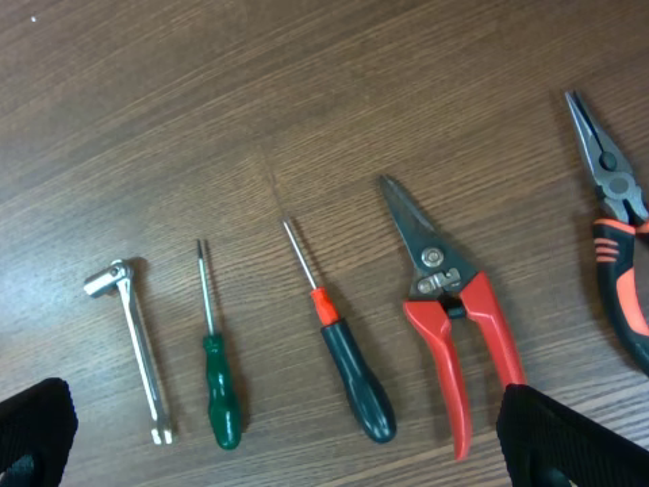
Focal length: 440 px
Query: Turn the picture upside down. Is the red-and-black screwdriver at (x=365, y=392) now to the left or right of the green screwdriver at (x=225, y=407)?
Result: Left
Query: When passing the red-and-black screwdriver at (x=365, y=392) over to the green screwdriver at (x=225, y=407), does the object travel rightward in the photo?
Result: No
